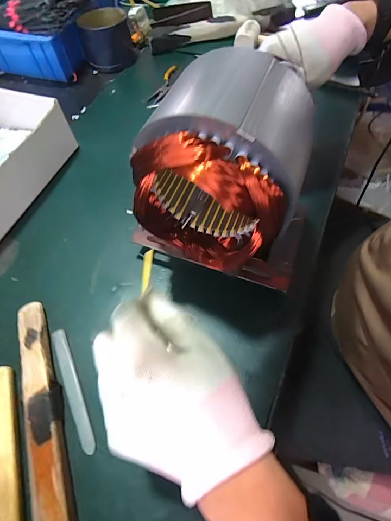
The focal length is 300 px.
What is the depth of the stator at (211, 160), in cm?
28.3
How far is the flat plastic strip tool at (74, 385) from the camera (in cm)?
32.0
